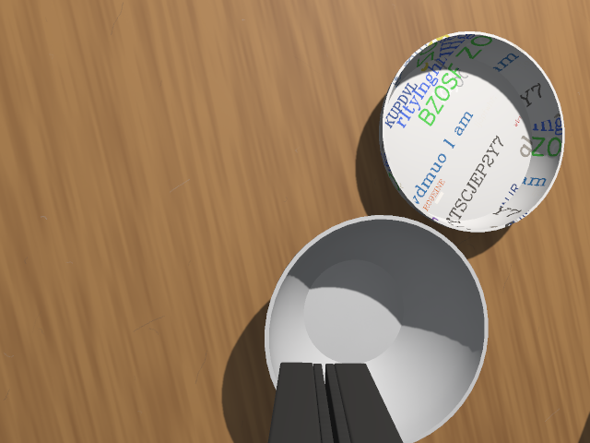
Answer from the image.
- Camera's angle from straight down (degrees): 9
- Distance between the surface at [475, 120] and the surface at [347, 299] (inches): 5.2
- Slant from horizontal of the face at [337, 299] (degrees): 0
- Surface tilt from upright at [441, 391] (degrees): 20
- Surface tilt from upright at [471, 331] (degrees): 17
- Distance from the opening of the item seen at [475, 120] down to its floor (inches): 0.6
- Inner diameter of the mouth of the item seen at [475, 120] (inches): 4.2
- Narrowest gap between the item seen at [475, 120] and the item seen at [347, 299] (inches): 0.7
